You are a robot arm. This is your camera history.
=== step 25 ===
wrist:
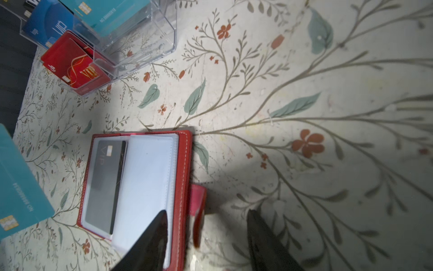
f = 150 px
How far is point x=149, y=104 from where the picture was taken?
16.4 centimeters or so.
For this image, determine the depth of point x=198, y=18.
Close to 14.8 centimeters.
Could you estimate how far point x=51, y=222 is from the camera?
I'd estimate 23.2 centimeters.
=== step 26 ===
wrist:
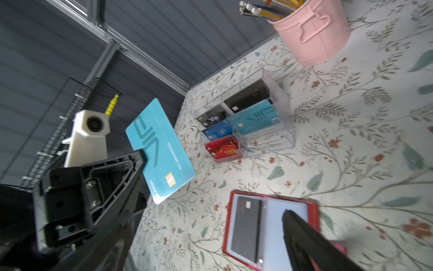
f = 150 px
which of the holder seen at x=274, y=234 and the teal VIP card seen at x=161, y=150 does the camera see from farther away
Probably the holder.
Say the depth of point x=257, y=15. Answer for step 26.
Point x=257, y=15 sits about 22.9 centimeters away.
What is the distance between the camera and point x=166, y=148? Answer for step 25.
12.9 centimeters or so.
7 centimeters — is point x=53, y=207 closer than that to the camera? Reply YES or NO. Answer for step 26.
NO
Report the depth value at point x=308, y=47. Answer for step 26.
I'd estimate 26.8 centimeters.
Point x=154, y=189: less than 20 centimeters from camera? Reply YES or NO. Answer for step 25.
YES
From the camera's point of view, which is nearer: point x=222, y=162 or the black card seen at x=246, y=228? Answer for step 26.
The black card seen at x=246, y=228 is nearer the lens.
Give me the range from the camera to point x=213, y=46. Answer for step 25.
Approximately 13.4 centimeters.
